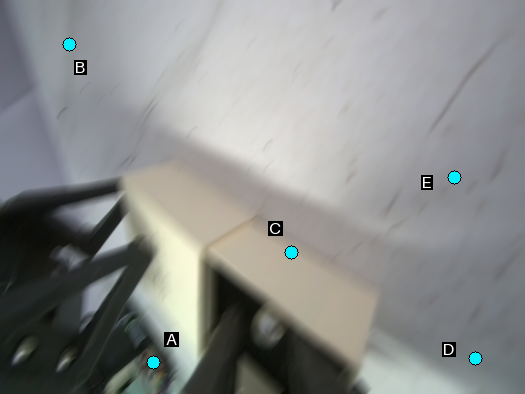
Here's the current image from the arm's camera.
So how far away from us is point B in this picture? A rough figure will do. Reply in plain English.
The camera's distance to point B comes out to 225 mm.
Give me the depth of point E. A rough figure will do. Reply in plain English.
The camera sees point E at a depth of 61 mm.
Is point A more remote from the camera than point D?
Yes.
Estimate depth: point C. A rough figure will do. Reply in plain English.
Along the camera's viewing axis, point C is 100 mm out.
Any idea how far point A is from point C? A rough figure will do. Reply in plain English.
Measured point to point, point A and point C are 424 mm apart.
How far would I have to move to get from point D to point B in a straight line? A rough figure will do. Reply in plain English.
A string stretched from point D to point B would measure 364 mm.
